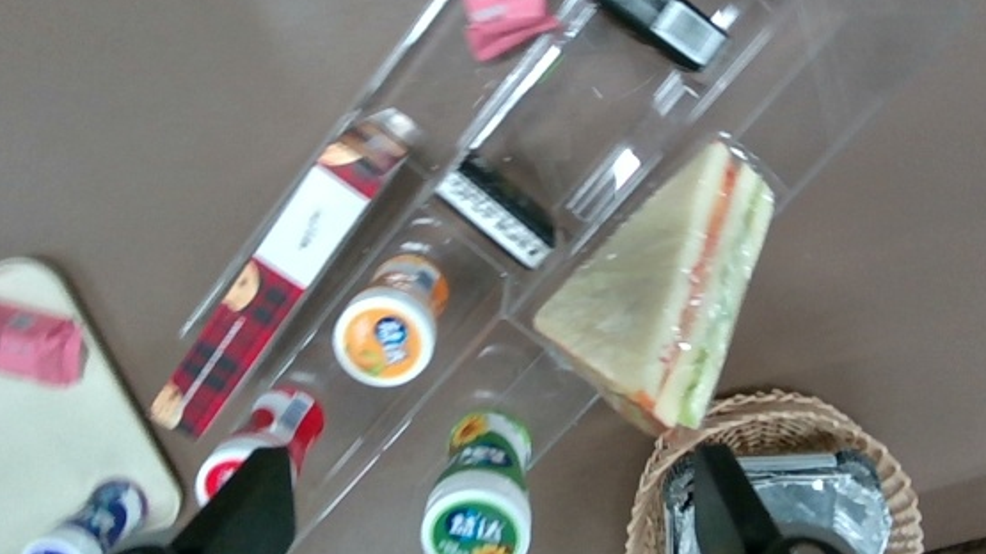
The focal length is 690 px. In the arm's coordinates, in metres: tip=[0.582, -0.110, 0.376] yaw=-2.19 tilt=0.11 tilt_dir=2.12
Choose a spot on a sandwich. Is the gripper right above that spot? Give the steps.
Sandwich: at (668, 290)
Going straight down, the gripper lands at: (554, 169)
Gap right in the picture ≈ 0.059 m
Gap up in the picture ≈ -0.018 m
Picture right, in the arm's axes = (cos(yaw), sin(yaw)) = (cos(-2.19), sin(-2.19)) = (-0.580, -0.814)
Picture up, in the arm's axes = (-sin(yaw), cos(yaw)) = (0.814, -0.580)
Move = gap right × picture right + gap up × picture up = 0.059 × (-0.580, -0.814) + (-0.018) × (0.814, -0.580) = (-0.049, -0.038) m
Target = tip + move = (0.582, -0.110) + (-0.049, -0.038) = (0.533, -0.148) m
Length of the move = √((-0.049)² + (-0.038)²) = 0.062 m
Lined up (within 0.02 m)? 0.062 ≥ 0.02, so no
